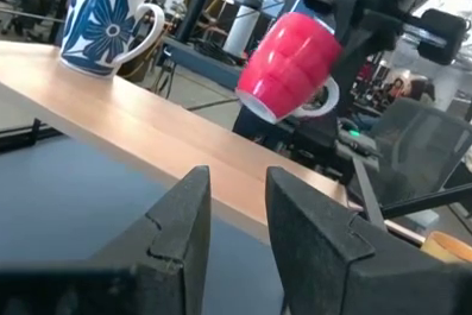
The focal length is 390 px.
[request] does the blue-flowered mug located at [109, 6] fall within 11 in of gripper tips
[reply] no
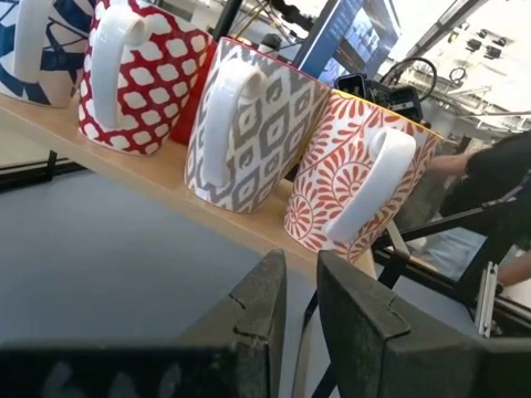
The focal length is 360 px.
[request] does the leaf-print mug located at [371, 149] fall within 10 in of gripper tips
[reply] yes
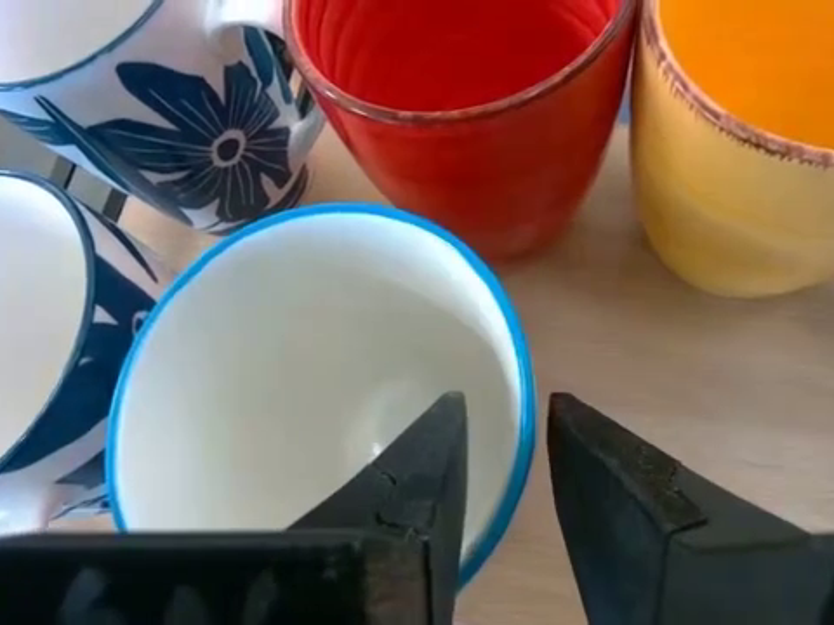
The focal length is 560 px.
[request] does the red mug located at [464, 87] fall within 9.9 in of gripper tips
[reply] yes
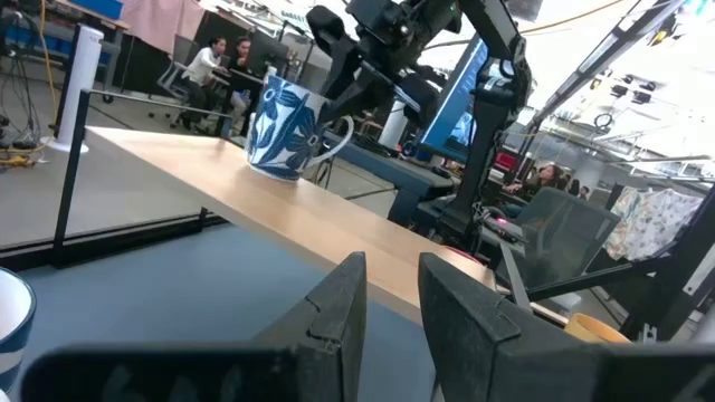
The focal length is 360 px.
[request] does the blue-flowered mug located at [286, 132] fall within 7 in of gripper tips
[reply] no
